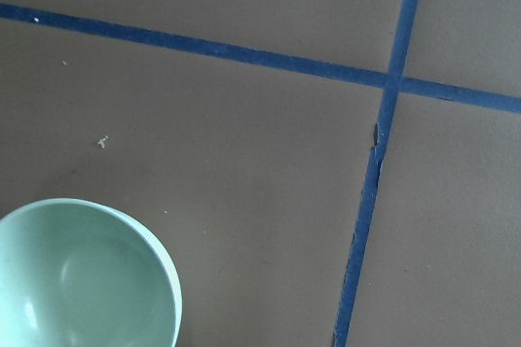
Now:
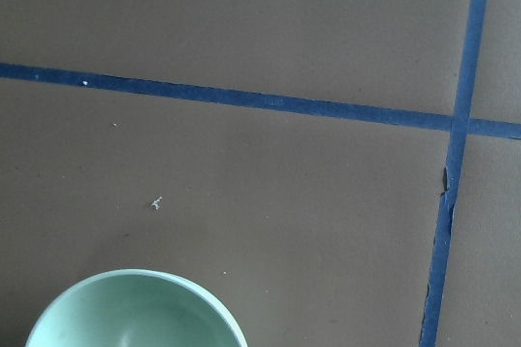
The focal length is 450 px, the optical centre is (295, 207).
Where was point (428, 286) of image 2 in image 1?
[354, 234]
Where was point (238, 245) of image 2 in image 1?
[178, 186]
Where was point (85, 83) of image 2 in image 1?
[36, 20]
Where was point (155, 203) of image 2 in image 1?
[101, 141]
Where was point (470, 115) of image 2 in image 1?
[403, 74]
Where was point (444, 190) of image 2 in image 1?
[374, 145]
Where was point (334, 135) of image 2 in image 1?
[273, 86]
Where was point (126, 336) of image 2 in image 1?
[69, 265]
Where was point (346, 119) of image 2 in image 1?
[285, 71]
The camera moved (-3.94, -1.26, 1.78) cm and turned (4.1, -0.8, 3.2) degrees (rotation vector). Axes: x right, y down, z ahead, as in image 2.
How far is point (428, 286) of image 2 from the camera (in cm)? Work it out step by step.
Same point in image 1: (354, 234)
Lens distortion: small
With the camera's turn undone = (354, 234) rotated by (-4.1, 0.8, -3.2) degrees = (363, 263)
Parallax in x = 363 - 428 = -65 px
Pixels from centre = 363 - 295 = 68 px
Depth = (focal length * move right - pixels from centre * move ahead) / parallax = (450 * (-3.94) - 68 * 1.78) / (-65) = (-1773 - 121.04) / (-65) = -1894.04 / (-65) = 29.1 cm
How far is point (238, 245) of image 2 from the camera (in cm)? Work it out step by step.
Same point in image 1: (178, 186)
Lens distortion: small
With the camera's turn undone = (178, 186) rotated by (-4.1, 0.8, -3.2) degrees = (185, 225)
Parallax in x = 185 - 238 = -53 px
Pixels from centre = 185 - 295 = -110 px
Depth = (focal length * move right - pixels from centre * move ahead) / parallax = (450 * (-3.94) - (-110) * 1.78) / (-53) = (-1773 - (-195.8)) / (-53) = -1577.2 / (-53) = 29.8 cm
